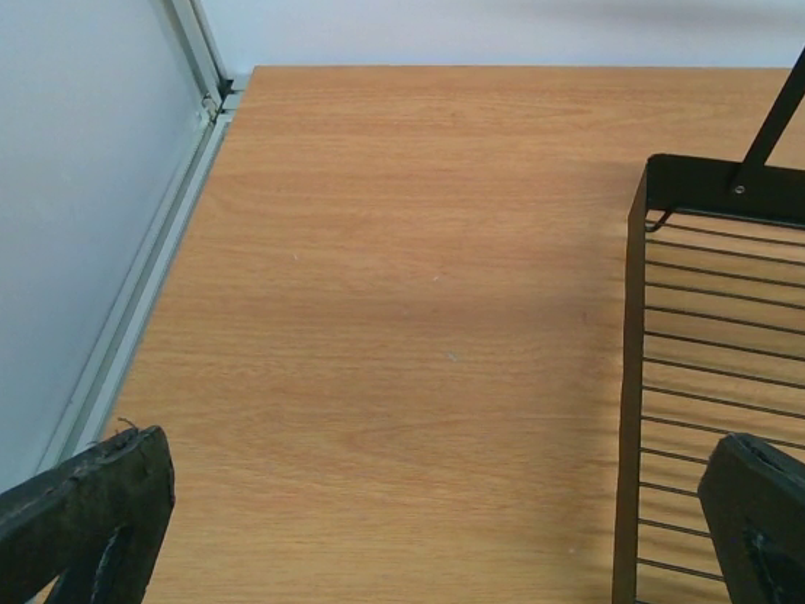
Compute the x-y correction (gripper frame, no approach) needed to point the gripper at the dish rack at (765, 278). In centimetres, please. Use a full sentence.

In the tool frame, pointing the fingers straight at the dish rack at (765, 278) calls for a shift of 21.6cm to the right and 10.1cm down.

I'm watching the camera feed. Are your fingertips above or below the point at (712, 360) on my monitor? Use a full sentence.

In the picture, the fingertips are below the point at (712, 360).

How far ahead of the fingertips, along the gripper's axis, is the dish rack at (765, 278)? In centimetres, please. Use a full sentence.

The along-axis distance from the fingertips to the dish rack at (765, 278) works out to 26.6cm.

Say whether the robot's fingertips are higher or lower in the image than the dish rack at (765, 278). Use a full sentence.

In the image, the robot's fingertips appear lower than the dish rack at (765, 278).

